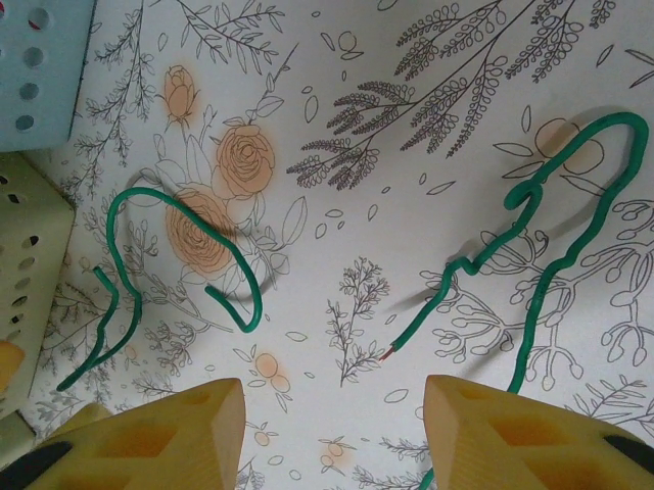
Query: If the photo were rotated a quarter turn clockwise, would the blue basket @ <44, 33> end up nearer the top or bottom?
[A] bottom [B] top
Result: [B] top
Query: To push the blue basket @ <44, 33> off the farther of the photo's left and right edges, which side of it do I poke, right or left?
[A] right [B] left
Result: [B] left
